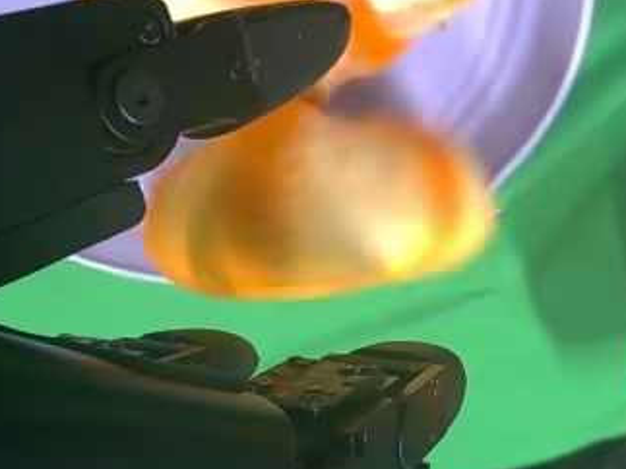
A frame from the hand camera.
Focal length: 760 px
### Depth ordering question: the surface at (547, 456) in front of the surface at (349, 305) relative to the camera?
no

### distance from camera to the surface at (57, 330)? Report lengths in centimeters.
34.7

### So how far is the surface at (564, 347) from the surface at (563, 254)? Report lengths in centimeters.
8.9

